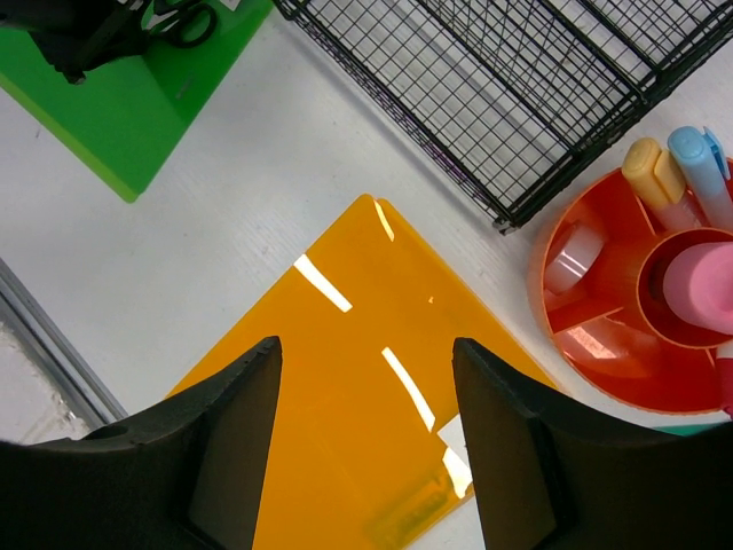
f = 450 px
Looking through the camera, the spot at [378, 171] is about 0.37 m away.
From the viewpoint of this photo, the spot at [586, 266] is 0.30 m away.
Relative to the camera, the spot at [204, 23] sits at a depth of 0.39 m.
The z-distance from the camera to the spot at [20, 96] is 0.43 m.
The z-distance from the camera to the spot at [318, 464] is 0.39 m.
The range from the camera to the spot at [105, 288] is 0.42 m.
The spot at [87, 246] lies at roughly 0.42 m from the camera.
